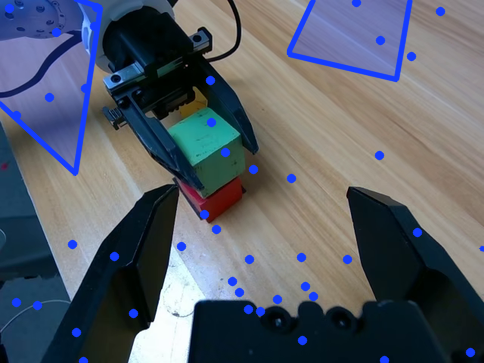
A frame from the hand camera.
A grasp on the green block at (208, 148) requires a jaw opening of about 39 millimetres.
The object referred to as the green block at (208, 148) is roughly 57 millimetres long.
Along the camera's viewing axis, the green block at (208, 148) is 199 millimetres out.
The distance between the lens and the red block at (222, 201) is 253 millimetres.
